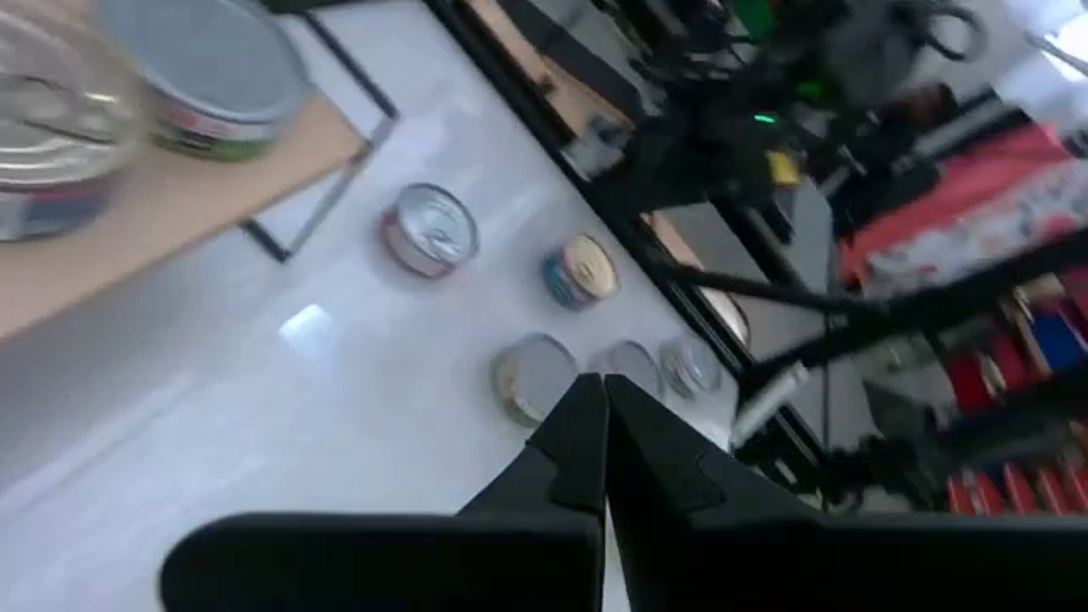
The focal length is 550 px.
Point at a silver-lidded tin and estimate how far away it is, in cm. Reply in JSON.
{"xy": [689, 359], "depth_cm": 72.5}
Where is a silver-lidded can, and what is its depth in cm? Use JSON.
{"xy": [534, 368], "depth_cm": 51.8}
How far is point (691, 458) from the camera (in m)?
0.070
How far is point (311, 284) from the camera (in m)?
0.435
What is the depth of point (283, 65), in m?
0.270
